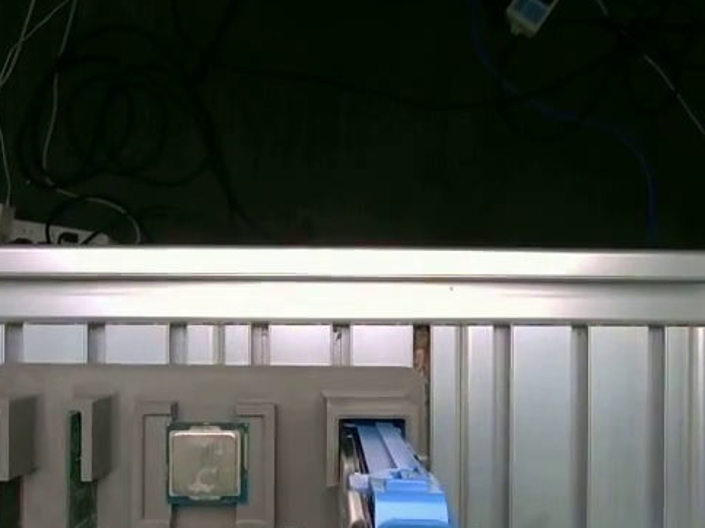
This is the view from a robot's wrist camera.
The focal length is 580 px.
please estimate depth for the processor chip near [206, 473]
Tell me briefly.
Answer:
Close to 260 mm.
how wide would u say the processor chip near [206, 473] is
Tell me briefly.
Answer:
Somewhere near 34 mm.
